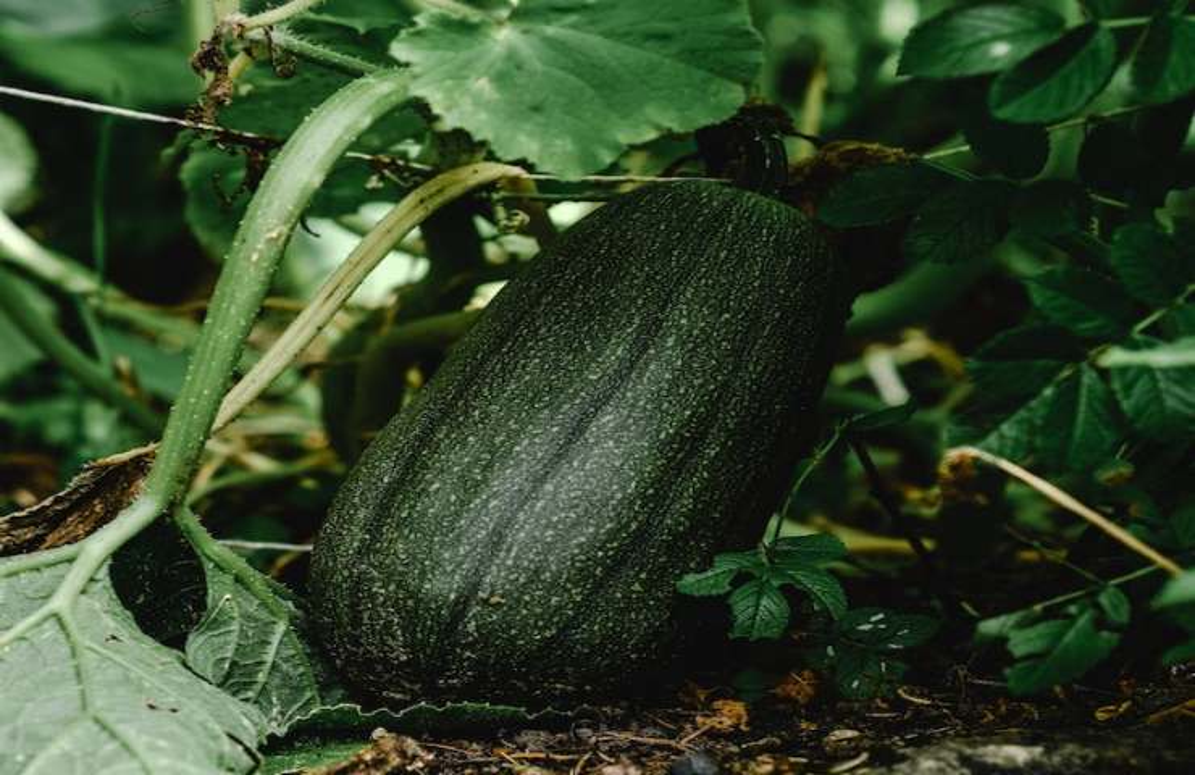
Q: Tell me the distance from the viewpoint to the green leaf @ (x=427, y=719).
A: 76.9 centimeters
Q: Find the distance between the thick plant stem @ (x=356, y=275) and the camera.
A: 84.9 centimeters
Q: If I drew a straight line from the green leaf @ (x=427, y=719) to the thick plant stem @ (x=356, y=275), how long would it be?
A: 18.8 centimeters
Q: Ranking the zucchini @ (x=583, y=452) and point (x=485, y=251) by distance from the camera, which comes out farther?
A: point (x=485, y=251)
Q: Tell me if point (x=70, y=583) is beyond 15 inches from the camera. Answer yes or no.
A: yes
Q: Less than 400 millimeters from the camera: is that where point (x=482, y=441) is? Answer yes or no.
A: no
